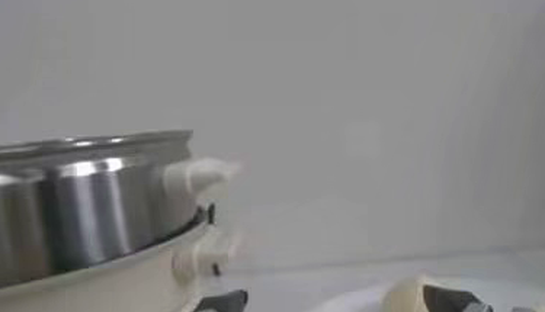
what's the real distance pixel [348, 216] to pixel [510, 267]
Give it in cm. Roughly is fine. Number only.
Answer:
23
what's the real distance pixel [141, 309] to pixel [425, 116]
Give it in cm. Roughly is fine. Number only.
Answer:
49
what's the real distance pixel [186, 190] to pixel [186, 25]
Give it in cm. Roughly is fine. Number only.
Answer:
40
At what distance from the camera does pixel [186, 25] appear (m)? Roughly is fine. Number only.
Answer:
0.67
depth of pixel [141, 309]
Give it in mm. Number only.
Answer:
317
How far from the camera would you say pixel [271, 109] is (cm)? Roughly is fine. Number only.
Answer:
68
